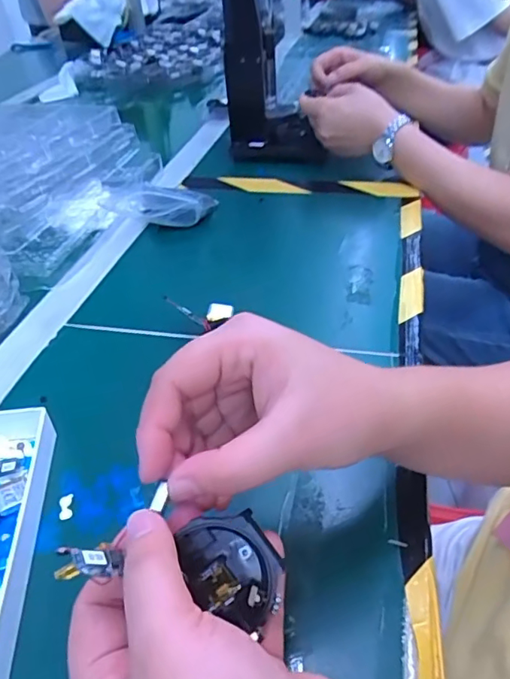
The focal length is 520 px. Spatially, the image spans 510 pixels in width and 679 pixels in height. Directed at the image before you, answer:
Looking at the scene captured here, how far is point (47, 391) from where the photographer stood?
39.6cm

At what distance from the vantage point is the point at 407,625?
24.2 centimetres

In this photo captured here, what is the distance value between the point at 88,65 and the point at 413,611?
1.207 metres

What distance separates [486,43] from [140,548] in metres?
1.751

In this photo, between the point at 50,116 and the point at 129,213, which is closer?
the point at 129,213

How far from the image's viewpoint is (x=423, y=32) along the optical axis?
5.952 ft

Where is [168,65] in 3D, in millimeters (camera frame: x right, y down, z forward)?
(-178, -561, 1137)

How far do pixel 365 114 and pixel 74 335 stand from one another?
17.49 inches

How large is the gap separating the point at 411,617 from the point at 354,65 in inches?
29.02

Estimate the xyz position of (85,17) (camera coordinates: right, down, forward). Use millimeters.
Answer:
(-443, -839, 1463)

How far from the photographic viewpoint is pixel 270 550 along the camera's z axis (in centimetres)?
20.1

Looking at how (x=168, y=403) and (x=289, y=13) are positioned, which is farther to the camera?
(x=289, y=13)

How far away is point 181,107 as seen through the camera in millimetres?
1168

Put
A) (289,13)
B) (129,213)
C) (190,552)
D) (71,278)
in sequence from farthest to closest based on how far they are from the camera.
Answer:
(289,13)
(129,213)
(71,278)
(190,552)

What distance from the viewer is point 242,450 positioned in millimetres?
203

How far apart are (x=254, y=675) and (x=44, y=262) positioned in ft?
1.547

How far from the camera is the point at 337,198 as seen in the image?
65.2 centimetres

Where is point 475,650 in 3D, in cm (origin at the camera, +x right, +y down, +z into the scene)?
(14.8, 20.9, 33.1)

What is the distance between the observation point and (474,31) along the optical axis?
146.4cm

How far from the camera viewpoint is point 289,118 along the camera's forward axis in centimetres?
76.0

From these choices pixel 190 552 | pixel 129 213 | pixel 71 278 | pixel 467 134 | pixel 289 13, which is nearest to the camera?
pixel 190 552

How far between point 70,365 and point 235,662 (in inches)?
12.62

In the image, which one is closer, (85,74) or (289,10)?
(85,74)
